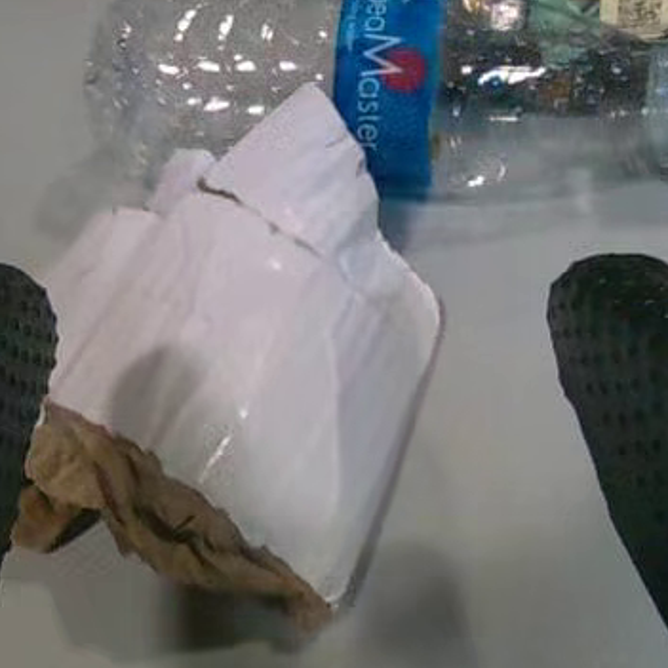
Before the grasp: does the crumpled paper cup at pixel (235, 358) fit within a 5 cm grip aperture? Write 1 for yes and 0 for no.

0

When you look at this picture and think about how far things are from the camera, which would you say is nearer, the crumpled paper cup at pixel (235, 358) or the plastic bottle at pixel (425, 99)?

The crumpled paper cup

